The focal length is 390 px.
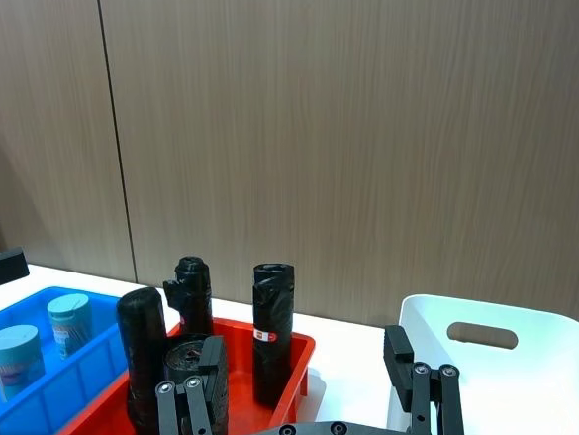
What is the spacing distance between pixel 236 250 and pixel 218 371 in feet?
1.681

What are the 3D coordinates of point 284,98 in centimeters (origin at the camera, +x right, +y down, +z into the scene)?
(-0.7, -16.8, 55.3)

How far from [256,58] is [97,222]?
16.90 inches

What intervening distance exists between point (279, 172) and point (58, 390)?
0.382 meters

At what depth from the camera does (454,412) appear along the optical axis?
119mm

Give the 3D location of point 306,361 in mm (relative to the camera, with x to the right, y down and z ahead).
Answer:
(19, 157, 424)

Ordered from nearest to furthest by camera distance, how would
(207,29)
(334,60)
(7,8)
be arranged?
(334,60), (207,29), (7,8)

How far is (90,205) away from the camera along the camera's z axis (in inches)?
28.47

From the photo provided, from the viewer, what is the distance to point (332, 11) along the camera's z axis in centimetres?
49.9

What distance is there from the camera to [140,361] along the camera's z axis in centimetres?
36.5

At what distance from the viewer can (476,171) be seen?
49.8 centimetres

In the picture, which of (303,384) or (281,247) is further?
(281,247)

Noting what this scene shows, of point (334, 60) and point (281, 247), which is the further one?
point (281, 247)

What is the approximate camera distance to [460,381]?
1.560 ft

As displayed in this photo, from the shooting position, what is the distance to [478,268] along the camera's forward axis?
0.533 meters

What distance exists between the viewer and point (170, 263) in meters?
0.704

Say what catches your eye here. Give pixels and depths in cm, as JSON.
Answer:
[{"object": "blue box", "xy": [75, 379], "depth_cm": 43.1}]

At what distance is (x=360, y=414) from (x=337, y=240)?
24.2 centimetres
